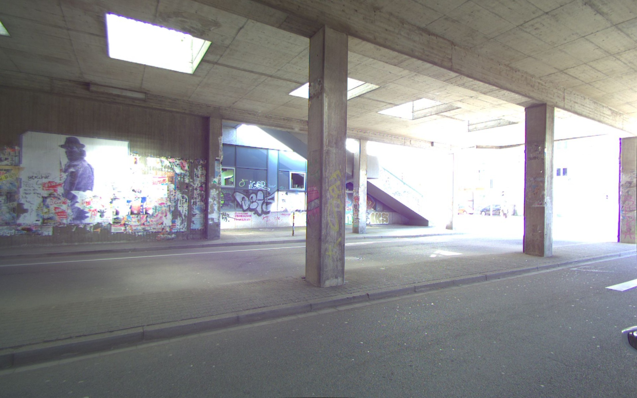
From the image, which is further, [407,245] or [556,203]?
[556,203]

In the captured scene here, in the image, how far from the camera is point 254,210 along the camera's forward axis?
1700 centimetres

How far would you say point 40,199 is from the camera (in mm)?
9848

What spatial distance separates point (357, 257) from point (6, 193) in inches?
402

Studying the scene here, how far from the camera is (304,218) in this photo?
5534 mm

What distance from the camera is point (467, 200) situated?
55716mm

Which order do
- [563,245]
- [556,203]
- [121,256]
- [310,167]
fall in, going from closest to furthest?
[310,167], [121,256], [563,245], [556,203]

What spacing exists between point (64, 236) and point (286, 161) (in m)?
10.4

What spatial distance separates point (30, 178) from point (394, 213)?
18.6 metres

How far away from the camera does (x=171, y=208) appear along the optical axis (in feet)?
38.5

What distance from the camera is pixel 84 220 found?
1040cm

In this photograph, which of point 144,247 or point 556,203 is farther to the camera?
point 556,203

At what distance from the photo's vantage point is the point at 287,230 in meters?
15.5

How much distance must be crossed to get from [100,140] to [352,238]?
31.1 feet

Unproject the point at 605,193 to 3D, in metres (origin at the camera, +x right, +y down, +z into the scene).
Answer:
(34.33, -0.91, 39.44)

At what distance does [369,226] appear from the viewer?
1796 cm

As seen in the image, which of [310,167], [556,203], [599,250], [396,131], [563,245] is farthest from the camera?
[556,203]

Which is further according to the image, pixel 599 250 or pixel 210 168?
pixel 210 168

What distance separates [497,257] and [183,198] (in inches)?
405

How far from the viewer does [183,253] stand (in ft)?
29.7

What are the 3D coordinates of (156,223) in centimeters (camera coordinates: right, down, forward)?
(-579, 75, 1148)

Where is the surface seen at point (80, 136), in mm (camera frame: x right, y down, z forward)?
(-7622, -1981, 10332)

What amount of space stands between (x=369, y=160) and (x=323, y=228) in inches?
485
